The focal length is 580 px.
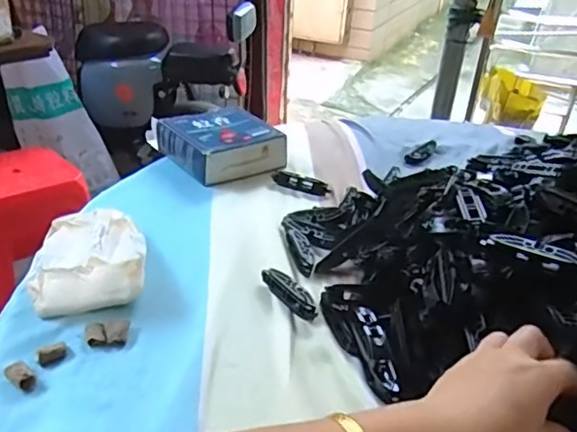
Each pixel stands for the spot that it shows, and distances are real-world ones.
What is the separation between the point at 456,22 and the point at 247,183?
6.775 ft

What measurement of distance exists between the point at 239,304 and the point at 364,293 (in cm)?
12.1

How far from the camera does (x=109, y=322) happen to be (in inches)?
20.27

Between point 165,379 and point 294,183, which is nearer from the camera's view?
point 165,379

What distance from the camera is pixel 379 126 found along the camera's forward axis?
105.8 cm

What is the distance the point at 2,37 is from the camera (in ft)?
5.76

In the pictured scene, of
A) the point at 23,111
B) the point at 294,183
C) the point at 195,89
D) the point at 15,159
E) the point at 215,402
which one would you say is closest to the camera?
the point at 215,402

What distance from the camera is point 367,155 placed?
3.037 feet

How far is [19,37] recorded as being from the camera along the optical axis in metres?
1.95

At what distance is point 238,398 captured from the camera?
0.46 m

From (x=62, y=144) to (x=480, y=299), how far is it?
2158mm

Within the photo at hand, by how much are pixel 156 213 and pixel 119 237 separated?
0.357 feet

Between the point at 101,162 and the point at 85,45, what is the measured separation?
22.66 inches

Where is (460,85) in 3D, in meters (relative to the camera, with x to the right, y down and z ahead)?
(0.778, -0.593, 2.674)

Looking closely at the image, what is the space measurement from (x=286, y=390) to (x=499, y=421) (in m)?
0.20

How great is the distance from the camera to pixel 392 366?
1.560 ft

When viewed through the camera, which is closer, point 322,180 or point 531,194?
point 531,194

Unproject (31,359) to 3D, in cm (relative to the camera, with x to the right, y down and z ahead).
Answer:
(-21.8, 12.1, 48.1)

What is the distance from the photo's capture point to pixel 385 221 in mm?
633

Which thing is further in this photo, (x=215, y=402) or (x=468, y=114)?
(x=468, y=114)

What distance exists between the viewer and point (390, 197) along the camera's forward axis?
702 mm

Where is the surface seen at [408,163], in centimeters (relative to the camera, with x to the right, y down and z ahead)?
(19.0, -8.3, 93.3)

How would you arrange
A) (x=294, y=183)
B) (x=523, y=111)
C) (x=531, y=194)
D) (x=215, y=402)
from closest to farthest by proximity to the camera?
(x=215, y=402)
(x=531, y=194)
(x=294, y=183)
(x=523, y=111)
